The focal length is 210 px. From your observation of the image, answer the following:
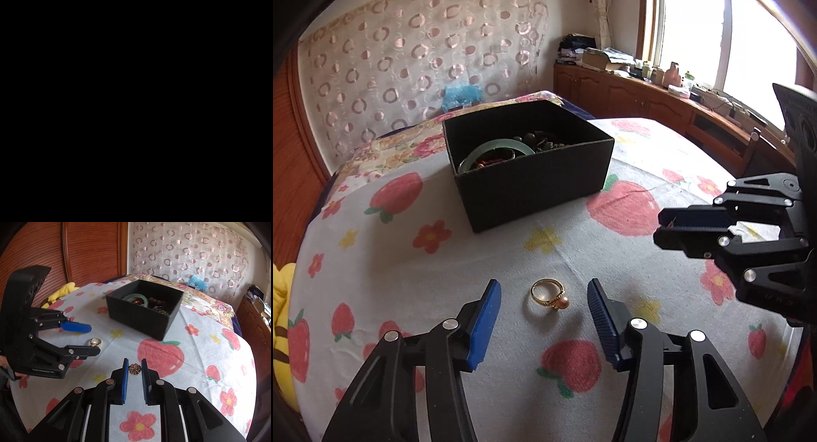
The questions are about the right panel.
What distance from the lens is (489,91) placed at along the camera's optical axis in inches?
63.74

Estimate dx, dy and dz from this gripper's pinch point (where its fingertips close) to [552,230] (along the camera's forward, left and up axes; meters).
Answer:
(0.034, -0.007, 0.035)

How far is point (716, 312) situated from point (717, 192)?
0.186 metres

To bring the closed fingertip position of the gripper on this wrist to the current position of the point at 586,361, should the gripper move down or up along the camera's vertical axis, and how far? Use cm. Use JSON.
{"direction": "down", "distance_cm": 4.1}

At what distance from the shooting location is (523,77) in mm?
1645

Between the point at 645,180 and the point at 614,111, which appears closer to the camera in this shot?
the point at 645,180

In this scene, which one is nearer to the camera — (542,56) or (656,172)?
(656,172)

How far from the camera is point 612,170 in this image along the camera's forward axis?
222mm

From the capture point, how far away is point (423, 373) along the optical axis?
9.1cm

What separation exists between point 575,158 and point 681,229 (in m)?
0.091

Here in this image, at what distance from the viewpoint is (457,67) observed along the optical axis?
132.8 centimetres

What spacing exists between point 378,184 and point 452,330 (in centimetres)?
25.4

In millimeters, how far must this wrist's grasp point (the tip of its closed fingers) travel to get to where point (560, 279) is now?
14

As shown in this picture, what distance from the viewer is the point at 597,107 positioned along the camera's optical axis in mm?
1526

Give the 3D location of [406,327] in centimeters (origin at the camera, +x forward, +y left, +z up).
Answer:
(10.9, 9.4, -6.6)

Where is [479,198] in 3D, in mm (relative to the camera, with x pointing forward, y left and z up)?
(137, 44, 23)

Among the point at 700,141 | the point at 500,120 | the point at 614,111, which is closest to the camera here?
the point at 500,120

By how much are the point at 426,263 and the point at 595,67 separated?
6.233 feet

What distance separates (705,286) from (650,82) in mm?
1767

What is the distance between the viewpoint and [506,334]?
0.113 m

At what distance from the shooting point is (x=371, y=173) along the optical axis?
0.670 metres

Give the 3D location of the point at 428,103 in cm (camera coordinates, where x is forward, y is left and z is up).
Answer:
(142.6, 105.1, 115.6)

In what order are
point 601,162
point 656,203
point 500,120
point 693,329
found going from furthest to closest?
point 500,120 > point 656,203 > point 601,162 > point 693,329

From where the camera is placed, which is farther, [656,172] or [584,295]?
[656,172]

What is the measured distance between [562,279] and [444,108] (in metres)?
1.979

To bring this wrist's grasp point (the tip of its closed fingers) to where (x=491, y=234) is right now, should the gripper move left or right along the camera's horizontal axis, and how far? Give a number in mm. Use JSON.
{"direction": "left", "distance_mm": 41}

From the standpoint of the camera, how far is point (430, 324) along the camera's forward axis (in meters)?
0.113
